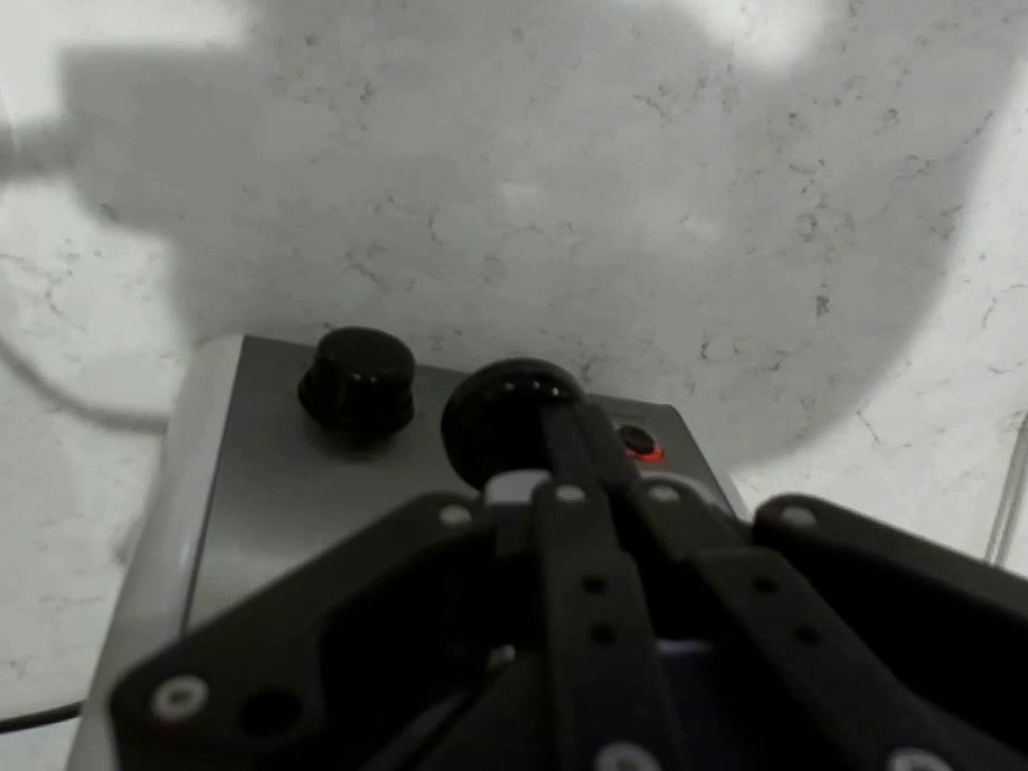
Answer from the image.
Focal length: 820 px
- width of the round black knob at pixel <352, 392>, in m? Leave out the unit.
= 0.029
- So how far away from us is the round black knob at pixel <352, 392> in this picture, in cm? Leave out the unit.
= 20.4
